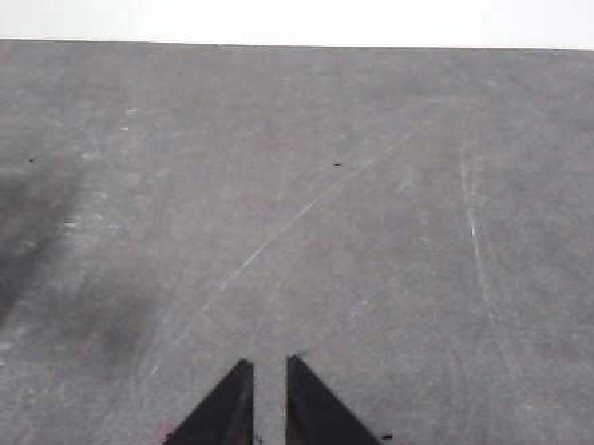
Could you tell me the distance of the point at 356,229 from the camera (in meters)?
0.38

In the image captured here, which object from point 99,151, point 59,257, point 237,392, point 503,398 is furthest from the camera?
point 99,151

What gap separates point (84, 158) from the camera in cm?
44.0

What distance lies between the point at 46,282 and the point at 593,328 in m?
0.29

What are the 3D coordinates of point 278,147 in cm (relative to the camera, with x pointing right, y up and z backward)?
(-1.4, 5.9, -47.2)

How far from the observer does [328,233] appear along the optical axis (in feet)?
1.23

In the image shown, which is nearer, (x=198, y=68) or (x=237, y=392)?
(x=237, y=392)

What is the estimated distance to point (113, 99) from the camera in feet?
1.76

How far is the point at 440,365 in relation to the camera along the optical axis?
28.8 cm

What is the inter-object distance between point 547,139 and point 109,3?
47.1 cm

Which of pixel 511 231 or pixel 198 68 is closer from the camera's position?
pixel 511 231

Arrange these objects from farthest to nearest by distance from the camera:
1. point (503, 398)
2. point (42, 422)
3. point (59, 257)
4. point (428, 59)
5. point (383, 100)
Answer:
point (428, 59), point (383, 100), point (59, 257), point (503, 398), point (42, 422)

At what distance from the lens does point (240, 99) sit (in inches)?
21.69

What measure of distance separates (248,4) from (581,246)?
0.45 m

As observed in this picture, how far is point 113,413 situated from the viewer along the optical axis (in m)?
0.25

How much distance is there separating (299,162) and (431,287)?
161 millimetres

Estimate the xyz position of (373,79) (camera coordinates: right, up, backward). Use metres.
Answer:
(0.077, 0.144, -0.613)

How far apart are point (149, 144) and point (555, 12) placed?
0.49 meters

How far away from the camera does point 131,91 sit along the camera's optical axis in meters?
0.55

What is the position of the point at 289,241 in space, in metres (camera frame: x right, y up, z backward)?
(-0.004, -0.011, -0.366)

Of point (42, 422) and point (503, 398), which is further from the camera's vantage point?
point (503, 398)

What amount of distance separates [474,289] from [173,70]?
0.40 metres

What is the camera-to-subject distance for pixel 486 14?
0.69 m
